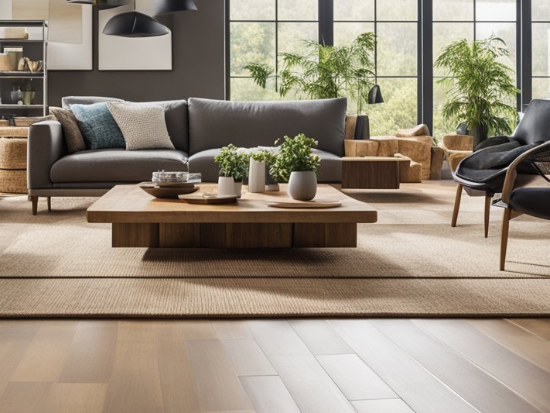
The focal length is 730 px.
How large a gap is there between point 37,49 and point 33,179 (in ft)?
11.1

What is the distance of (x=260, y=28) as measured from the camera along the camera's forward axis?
8.31 meters

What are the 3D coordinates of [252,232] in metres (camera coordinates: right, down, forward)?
(-0.11, 0.13, 3.62)

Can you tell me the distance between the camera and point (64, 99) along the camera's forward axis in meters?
6.05

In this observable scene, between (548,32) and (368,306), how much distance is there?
7233mm

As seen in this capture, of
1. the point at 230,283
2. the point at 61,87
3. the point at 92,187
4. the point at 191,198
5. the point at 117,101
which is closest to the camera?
the point at 230,283

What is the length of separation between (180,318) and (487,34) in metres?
7.31

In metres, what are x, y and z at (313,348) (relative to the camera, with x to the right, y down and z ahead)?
(0.11, 0.41, 2.17)

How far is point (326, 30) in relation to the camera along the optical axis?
27.7ft

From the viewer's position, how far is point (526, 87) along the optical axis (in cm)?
886

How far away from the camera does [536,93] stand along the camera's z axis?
889 cm

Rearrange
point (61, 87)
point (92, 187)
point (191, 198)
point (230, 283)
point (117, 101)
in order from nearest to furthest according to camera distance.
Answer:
point (230, 283) → point (191, 198) → point (92, 187) → point (117, 101) → point (61, 87)

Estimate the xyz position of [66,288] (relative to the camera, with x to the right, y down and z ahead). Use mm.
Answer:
(-817, 323, 2783)

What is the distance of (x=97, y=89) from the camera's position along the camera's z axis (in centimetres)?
788

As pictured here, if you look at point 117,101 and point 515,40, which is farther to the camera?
point 515,40

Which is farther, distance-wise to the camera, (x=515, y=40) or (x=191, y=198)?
(x=515, y=40)

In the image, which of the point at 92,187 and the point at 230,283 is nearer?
the point at 230,283

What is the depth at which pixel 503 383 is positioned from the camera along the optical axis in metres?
1.92

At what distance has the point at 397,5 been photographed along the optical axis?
8.60m

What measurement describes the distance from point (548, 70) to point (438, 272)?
6375mm

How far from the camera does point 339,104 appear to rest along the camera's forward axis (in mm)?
6236

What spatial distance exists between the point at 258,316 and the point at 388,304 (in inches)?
19.6

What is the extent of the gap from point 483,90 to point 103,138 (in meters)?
4.61
